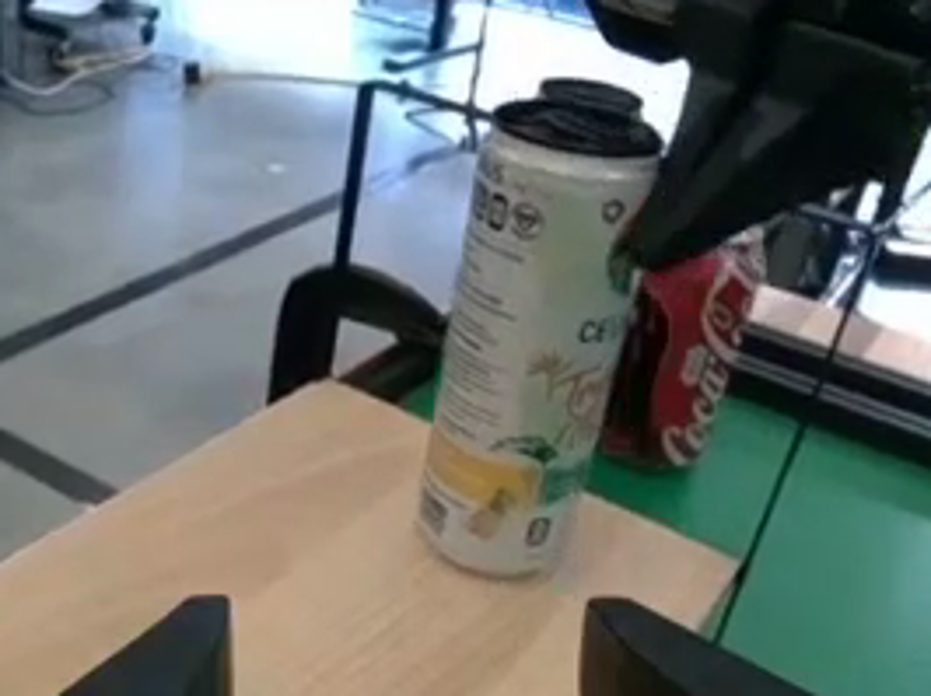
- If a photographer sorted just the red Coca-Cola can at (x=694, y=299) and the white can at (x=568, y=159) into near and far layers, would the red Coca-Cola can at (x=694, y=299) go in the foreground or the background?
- the background
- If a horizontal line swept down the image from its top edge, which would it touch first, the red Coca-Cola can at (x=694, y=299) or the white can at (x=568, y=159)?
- the white can
